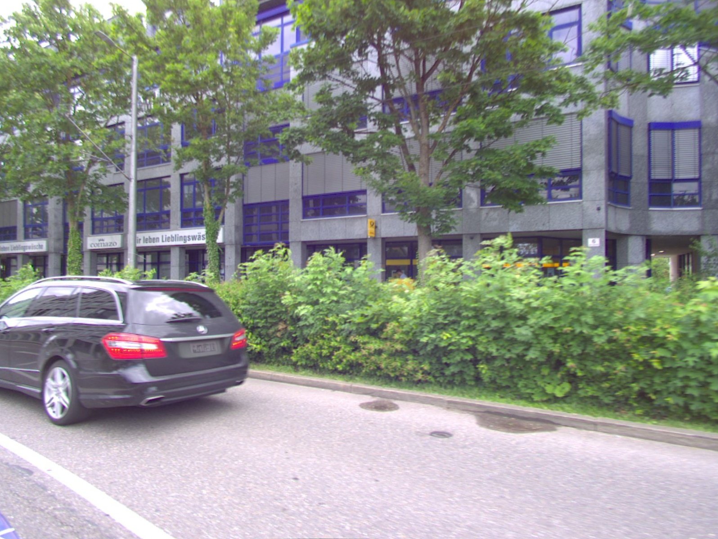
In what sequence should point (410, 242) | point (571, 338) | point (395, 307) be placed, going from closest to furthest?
point (571, 338)
point (395, 307)
point (410, 242)

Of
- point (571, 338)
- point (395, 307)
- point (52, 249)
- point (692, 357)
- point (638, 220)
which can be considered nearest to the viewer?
point (692, 357)

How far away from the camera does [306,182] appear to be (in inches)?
759

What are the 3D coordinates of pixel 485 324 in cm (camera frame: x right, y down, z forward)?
(154, 66, 568)

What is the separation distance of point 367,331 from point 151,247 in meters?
20.4

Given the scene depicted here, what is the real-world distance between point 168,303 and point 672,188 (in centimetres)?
1849

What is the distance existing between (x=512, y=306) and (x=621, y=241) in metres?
16.7

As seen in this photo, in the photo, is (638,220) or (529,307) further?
(638,220)

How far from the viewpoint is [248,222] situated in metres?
21.2

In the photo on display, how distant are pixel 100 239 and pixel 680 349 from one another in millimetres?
27226

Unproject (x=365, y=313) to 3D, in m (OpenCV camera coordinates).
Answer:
(0.08, 0.62, 6.47)

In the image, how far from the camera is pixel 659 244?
71.4 feet

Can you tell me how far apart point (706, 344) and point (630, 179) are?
14.0 m

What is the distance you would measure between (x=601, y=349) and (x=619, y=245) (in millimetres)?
13847

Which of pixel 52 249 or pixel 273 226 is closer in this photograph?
pixel 273 226

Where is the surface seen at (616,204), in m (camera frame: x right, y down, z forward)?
(8.77, -2.17, 16.11)

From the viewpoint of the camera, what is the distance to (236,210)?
69.0 ft

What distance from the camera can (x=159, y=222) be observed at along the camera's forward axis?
23242mm

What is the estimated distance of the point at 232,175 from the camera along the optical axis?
1514 cm

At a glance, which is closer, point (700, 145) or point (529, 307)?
point (529, 307)

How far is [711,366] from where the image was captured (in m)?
4.45

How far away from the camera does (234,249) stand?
68.6 feet

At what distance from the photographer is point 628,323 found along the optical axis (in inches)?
194
